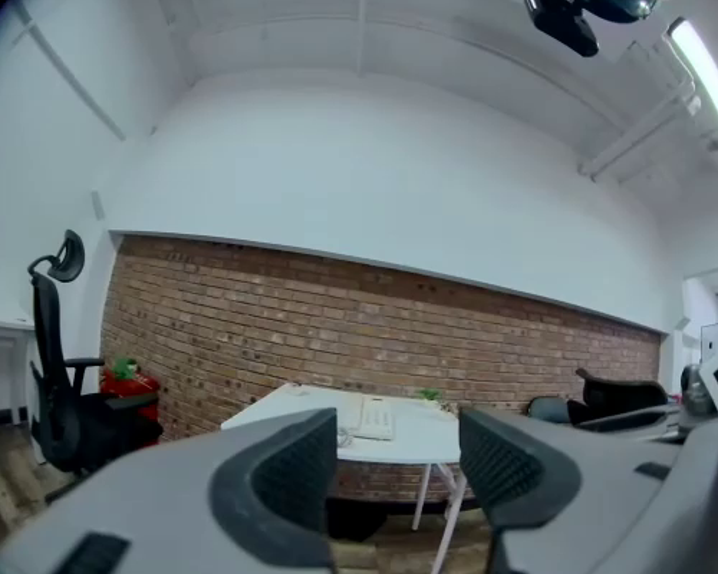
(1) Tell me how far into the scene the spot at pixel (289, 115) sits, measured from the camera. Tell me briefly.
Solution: Along the camera's viewing axis, the spot at pixel (289, 115) is 1304 mm out.
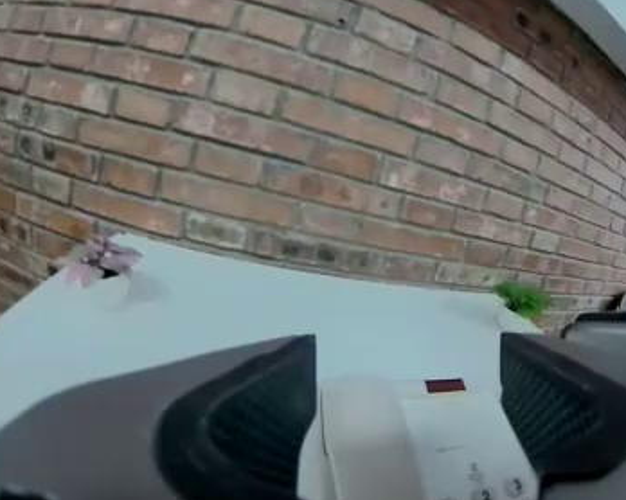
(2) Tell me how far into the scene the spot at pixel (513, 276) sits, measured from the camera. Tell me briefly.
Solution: Along the camera's viewing axis, the spot at pixel (513, 276) is 534 mm out.
